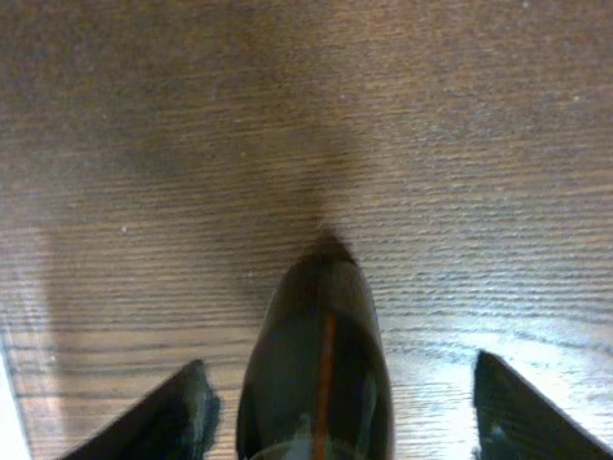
### Need depth of pixel 482,266 from the camera. (in centimeters) Use a full sentence.
Pixel 482,266 lies at roughly 14.3 cm from the camera.

### Let me know the depth of pixel 398,218. (in centimeters) Use a full sentence.
Looking through the camera, pixel 398,218 is about 14.2 cm away.

### Estimate the real-world distance between pixel 402,367 and pixel 287,140. (in centimeters) Use a full sentence.
distance from pixel 402,367 to pixel 287,140 is roughly 9.2 cm

### Pixel 144,204 — depth, in centimeters? Use a full sentence.
From the viewpoint of this photo, pixel 144,204 is 14.7 cm away.

### Say the depth of pixel 450,342. (in centimeters) Use a full sentence.
The picture puts pixel 450,342 at a depth of 15.1 cm.

